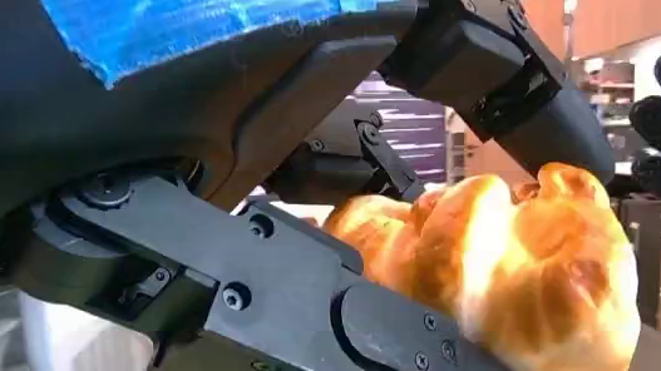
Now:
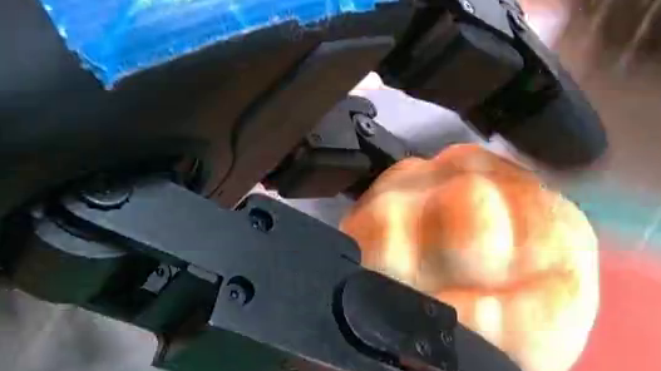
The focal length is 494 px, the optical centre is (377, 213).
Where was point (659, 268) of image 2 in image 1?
out of view
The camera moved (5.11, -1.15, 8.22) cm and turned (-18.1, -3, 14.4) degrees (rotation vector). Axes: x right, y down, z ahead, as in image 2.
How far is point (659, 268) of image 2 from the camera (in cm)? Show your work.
In image 1: out of view, so can't triangulate
Depth ≈ 22.2 cm
